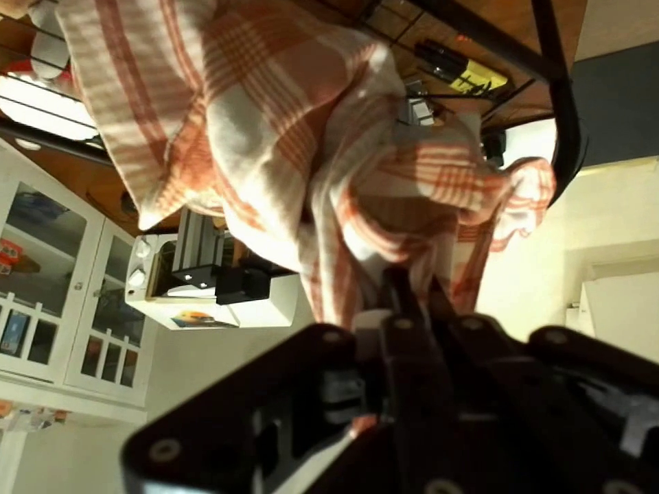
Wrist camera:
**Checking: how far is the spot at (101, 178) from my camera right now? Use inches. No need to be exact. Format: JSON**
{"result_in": 41}

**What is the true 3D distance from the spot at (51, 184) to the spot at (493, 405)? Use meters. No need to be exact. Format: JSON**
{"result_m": 2.61}

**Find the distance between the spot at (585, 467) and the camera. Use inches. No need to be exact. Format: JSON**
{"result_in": 3}

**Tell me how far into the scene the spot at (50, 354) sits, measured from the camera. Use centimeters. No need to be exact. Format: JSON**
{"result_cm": 216}

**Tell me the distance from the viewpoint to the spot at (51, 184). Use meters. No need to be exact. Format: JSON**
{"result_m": 2.32}

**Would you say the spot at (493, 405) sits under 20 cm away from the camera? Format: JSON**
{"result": true}

